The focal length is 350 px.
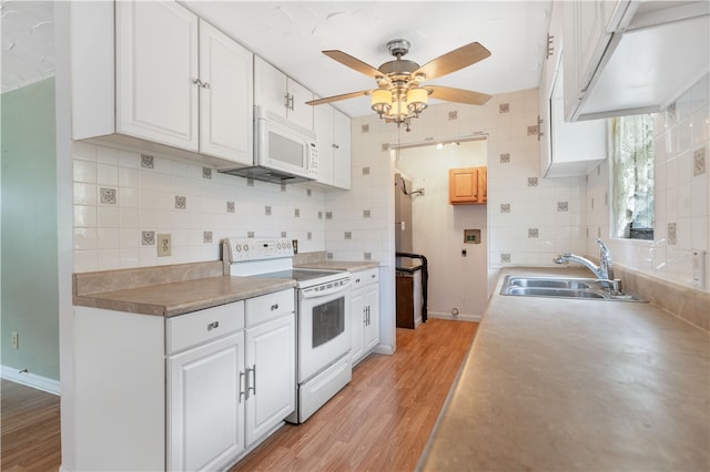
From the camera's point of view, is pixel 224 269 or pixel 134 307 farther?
pixel 224 269

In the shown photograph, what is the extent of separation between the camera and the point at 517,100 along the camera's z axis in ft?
9.72

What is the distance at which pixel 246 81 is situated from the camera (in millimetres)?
2238

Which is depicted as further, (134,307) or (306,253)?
(306,253)

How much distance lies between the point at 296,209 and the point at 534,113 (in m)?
2.17

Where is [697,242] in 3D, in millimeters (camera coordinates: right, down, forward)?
(1030, 18, 1067)

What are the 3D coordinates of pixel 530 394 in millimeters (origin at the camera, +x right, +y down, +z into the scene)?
(289, 261, 582)

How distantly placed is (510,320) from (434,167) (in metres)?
4.04

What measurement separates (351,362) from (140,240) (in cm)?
174

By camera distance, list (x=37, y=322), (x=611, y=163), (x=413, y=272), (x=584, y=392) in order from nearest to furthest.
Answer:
1. (x=584, y=392)
2. (x=611, y=163)
3. (x=37, y=322)
4. (x=413, y=272)

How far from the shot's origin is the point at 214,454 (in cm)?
157

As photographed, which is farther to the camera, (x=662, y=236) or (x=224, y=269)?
(x=224, y=269)

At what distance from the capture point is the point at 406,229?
480cm

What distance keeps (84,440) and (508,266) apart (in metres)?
2.92

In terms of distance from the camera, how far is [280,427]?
2.12 metres

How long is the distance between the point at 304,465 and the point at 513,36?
2.66 meters

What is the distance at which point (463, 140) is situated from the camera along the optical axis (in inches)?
127

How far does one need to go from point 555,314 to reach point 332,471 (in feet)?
4.23

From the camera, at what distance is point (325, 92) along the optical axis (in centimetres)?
298

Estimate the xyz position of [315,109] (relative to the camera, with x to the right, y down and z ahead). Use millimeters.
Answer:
(-334, -1076, 3004)

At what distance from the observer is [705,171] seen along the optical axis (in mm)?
1025

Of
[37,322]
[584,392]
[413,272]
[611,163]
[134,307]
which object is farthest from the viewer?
[413,272]

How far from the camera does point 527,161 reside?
9.64 feet
